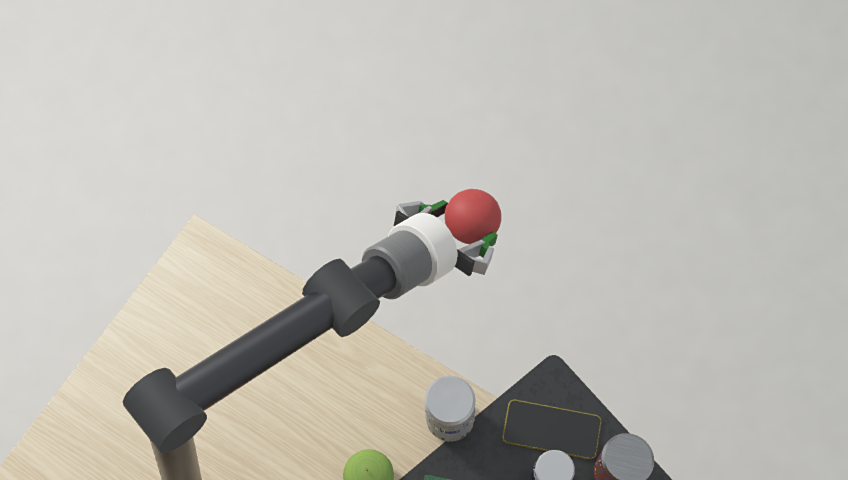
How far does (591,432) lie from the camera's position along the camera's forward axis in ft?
5.822

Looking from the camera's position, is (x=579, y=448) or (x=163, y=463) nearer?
(x=163, y=463)

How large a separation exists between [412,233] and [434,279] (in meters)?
0.063

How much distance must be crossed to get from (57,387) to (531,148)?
3.969ft

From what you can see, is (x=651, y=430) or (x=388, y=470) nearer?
(x=388, y=470)

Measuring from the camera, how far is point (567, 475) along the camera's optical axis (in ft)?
5.437

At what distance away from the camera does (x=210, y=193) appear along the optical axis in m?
2.770

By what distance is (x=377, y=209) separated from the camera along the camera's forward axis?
2744 mm

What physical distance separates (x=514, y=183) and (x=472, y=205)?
50.51 inches

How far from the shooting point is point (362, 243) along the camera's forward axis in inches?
106.80

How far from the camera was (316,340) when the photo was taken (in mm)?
1849

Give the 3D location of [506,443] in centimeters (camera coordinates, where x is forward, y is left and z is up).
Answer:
(177.5, -12.4, -30.7)

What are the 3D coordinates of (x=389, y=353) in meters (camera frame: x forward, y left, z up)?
(1.838, 0.054, -0.177)

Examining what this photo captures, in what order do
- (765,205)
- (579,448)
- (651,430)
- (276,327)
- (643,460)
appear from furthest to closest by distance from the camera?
1. (765,205)
2. (651,430)
3. (579,448)
4. (643,460)
5. (276,327)

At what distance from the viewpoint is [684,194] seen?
2740 mm

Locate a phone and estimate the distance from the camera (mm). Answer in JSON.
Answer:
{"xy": [552, 429], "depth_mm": 1778}

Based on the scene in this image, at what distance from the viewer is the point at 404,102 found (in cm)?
285.1

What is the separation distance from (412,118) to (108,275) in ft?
2.625
